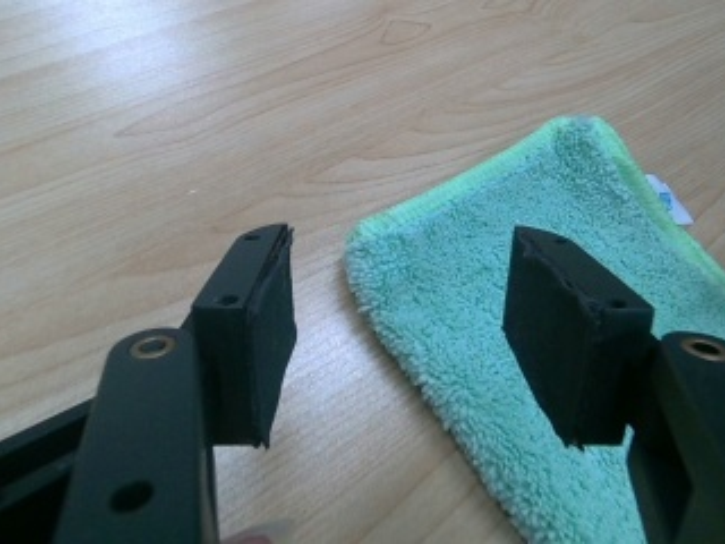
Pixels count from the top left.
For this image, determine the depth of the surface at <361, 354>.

153 mm

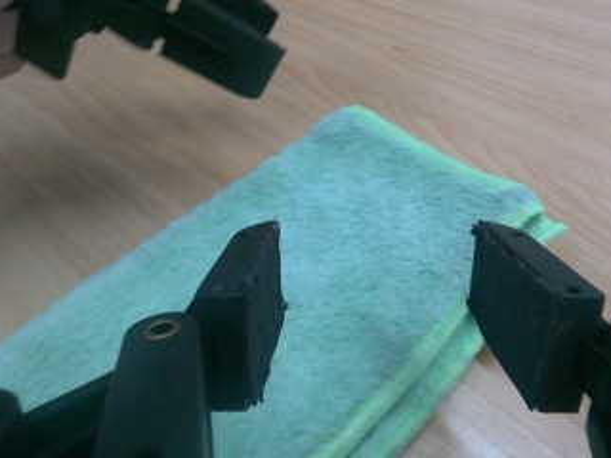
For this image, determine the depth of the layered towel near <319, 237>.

178 mm

